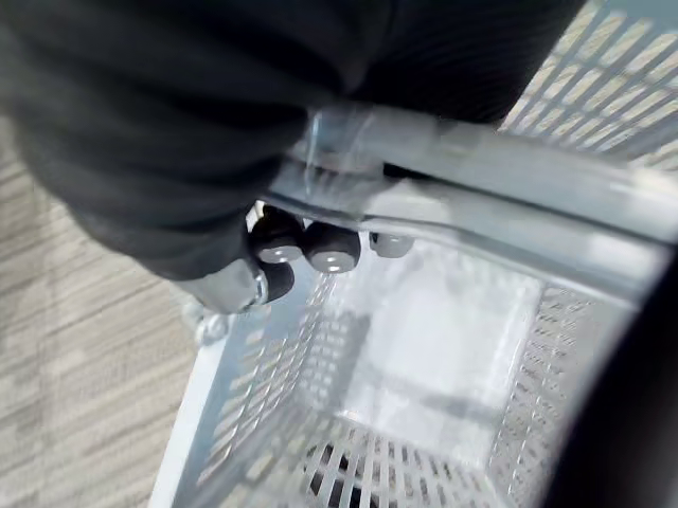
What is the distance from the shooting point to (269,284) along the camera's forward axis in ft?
0.353

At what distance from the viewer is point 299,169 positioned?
0.075 metres

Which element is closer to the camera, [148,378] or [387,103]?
[387,103]

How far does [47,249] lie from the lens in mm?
844

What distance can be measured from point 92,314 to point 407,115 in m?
0.907

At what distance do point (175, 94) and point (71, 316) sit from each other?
0.935 meters

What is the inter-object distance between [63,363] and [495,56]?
0.947 meters

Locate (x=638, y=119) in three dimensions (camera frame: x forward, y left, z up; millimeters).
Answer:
(187, -182, 88)

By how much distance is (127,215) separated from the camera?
0.060 metres

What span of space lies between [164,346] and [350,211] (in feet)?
2.481

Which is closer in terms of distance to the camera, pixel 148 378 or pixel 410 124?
pixel 410 124

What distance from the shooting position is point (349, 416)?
0.317 metres

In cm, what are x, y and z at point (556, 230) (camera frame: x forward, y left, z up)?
(6.1, -4.3, 0.7)

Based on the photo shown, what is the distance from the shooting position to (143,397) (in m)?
0.672

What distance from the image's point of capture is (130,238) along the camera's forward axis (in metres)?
0.066

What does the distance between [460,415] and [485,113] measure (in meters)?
0.307

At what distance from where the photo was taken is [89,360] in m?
0.713

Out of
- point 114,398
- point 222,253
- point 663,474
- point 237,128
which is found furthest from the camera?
point 114,398

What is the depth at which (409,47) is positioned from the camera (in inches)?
2.36

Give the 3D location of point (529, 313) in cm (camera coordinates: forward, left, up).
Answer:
(31.2, -19.2, -4.6)

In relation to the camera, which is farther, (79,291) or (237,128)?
(79,291)

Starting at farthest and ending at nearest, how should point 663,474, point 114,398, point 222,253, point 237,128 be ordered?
point 114,398, point 663,474, point 222,253, point 237,128
